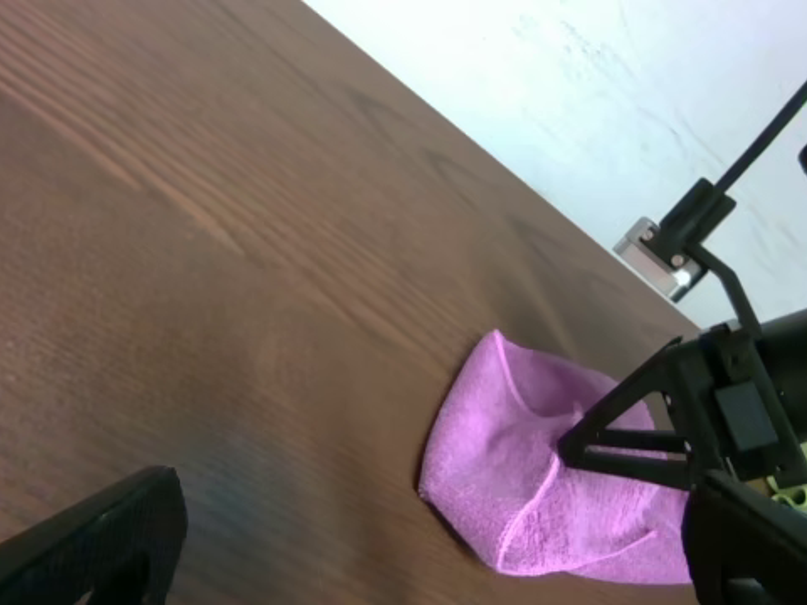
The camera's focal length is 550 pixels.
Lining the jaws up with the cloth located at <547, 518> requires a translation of 61mm to the right and 149mm down.
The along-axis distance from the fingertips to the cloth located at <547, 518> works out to 131mm.
